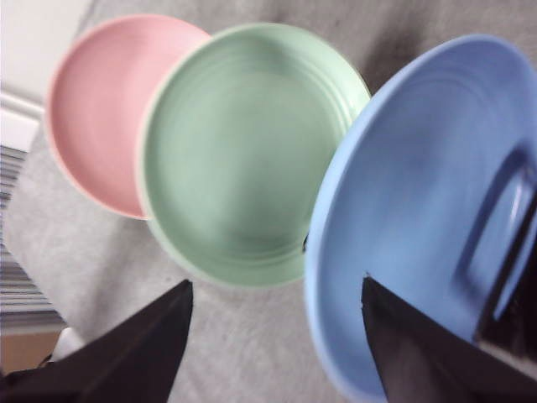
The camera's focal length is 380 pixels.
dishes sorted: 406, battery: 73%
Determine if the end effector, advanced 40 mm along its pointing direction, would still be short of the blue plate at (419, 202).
yes
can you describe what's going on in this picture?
a pink dish, a pale green plate and a blue plate are close together on a greyish surface. the blue one looks tilted and is nearest the camera, overlapping the green one. dark, blurry gripper fingers show along the bottom of the view.
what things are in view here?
i can see a pink dish, a green plate, a blue plate and the dark fingers of the gripper.
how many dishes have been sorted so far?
406 dishes have been sorted so far.
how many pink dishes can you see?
there's one pink dish.
